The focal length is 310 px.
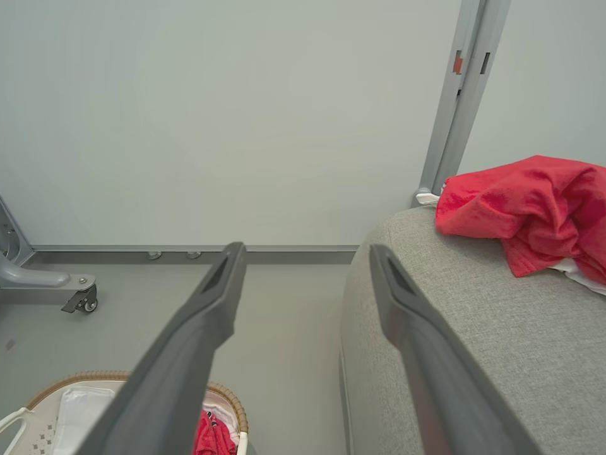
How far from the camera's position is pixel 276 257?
0.847m

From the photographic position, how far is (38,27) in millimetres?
491

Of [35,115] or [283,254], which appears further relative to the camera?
[283,254]

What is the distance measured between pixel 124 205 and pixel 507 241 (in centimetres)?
73.1

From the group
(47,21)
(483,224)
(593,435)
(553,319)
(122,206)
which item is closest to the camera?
(593,435)

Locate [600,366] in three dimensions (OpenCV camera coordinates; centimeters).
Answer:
(20.5, 9.6, 20.7)

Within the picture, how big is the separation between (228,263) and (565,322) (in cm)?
27.6

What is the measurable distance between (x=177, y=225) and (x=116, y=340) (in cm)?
27.6

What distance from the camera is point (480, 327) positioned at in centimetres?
25.1

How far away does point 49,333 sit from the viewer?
0.638m

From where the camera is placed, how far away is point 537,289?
26.9cm

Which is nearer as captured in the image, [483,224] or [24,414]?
[483,224]

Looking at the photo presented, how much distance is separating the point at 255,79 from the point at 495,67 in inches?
17.12

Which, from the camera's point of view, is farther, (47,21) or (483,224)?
(47,21)

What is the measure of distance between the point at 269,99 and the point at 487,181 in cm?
39.7

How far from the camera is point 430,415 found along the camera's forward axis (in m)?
0.062

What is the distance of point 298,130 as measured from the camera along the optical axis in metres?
0.613

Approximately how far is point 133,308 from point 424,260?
0.655m

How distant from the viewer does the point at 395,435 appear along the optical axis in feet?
0.793

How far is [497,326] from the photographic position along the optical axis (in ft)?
0.815

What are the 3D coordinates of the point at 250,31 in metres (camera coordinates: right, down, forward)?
(-0.089, -0.332, 0.514)

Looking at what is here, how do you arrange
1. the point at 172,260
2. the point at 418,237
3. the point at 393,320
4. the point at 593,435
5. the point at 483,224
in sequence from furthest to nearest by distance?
the point at 172,260
the point at 418,237
the point at 483,224
the point at 593,435
the point at 393,320

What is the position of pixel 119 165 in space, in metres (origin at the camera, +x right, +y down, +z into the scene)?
(-0.389, -0.132, 0.641)
